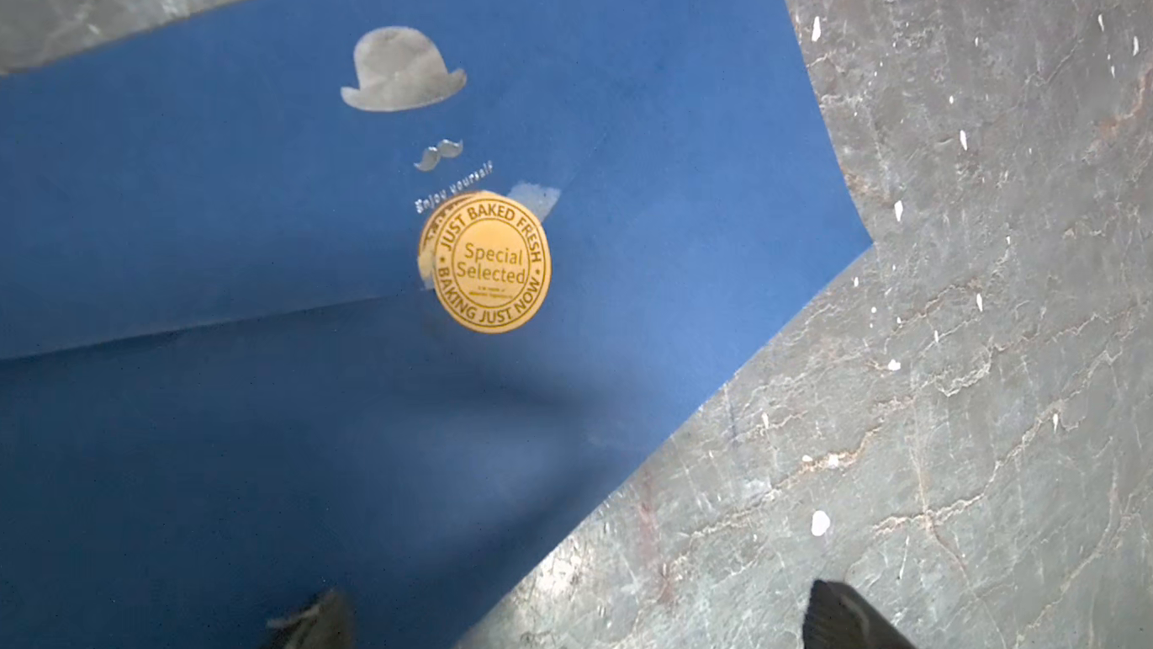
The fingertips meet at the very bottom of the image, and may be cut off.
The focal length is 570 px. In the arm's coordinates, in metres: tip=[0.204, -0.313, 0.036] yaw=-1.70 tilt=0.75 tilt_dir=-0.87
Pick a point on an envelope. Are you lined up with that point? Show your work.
Envelope: pixel (192, 454)
Going straight down, the gripper lands at: (519, 579)
Error right in the image ≈ -0.056 m
Error up in the image ≈ 0.029 m
Image right, in the arm's axes = (cos(yaw), sin(yaw)) = (cos(-1.70), sin(-1.70)) = (-0.129, -0.992)
Image up, in the arm's axes = (-sin(yaw), cos(yaw)) = (0.992, -0.129)
Move = error right * image right + error up * image up = -0.056 * (-0.129, -0.992) + 0.029 * (0.992, -0.129) = (0.036, 0.052) m
New position = tip + move = (0.204, -0.313) + (0.036, 0.052) = (0.240, -0.261) m
Length of the move = sqrt(0.036^2 + 0.052^2) = 0.063 m
Lined up (within 0.02 m)? 0.063 >= 0.02, so no
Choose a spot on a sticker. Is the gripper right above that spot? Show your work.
Sticker: pixel (484, 269)
Going straight down, the gripper lands at: (519, 579)
Error right in the image ≈ -0.010 m
Error up in the image ≈ 0.058 m
Image right, in the arm's axes = (cos(yaw), sin(yaw)) = (cos(-1.70), sin(-1.70)) = (-0.129, -0.992)
Image up, in the arm's axes = (-sin(yaw), cos(yaw)) = (0.992, -0.129)
Move = error right * image right + error up * image up = -0.010 * (-0.129, -0.992) + 0.058 * (0.992, -0.129) = (0.059, 0.002) m
New position = tip + move = (0.204, -0.313) + (0.059, 0.002) = (0.263, -0.311) m
Length of the move = sqrt(0.059^2 + 0.002^2) = 0.059 m
Lined up (within 0.02 m)? 0.059 >= 0.02, so no
